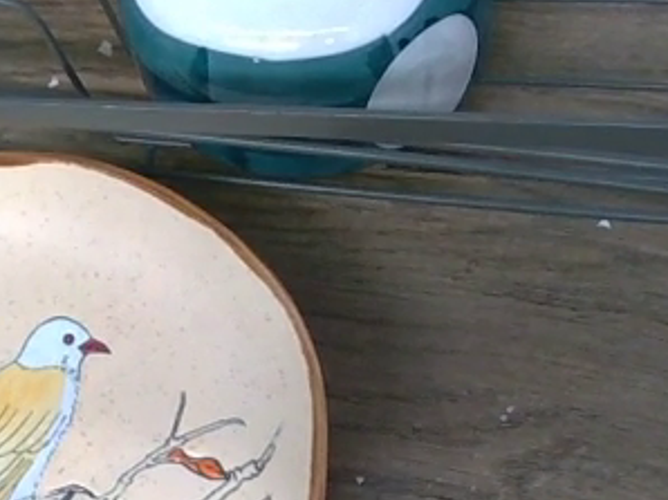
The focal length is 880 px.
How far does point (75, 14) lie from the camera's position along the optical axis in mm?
328

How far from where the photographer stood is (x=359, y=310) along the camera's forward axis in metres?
0.28

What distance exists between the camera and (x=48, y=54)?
1.058 ft

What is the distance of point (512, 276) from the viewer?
275mm

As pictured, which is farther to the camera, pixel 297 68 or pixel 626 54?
pixel 626 54

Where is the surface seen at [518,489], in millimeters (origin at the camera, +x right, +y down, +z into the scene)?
(53, 69, 253)

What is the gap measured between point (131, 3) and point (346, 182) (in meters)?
0.09

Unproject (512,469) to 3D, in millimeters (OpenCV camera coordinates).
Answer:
(51, 64, 255)

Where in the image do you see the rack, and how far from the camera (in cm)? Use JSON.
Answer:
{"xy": [628, 137], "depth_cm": 16.8}

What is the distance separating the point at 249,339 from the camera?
0.24 meters

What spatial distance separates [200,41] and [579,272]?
5.22 inches

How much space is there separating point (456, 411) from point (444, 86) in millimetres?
95

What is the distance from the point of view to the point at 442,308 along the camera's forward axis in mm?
274

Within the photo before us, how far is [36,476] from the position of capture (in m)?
0.24

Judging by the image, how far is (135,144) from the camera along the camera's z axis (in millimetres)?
305

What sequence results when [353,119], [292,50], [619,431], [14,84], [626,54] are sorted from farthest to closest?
[14,84]
[626,54]
[619,431]
[292,50]
[353,119]

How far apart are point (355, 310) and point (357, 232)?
0.03 metres

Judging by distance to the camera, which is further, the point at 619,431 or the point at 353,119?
the point at 619,431
